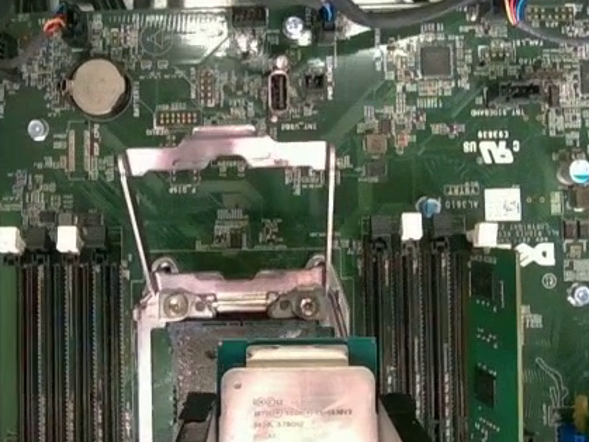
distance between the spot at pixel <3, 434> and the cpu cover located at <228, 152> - 5.1 in
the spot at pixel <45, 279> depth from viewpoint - 7.7 in
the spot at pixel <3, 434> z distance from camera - 7.7 in
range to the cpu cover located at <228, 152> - 7.8 in
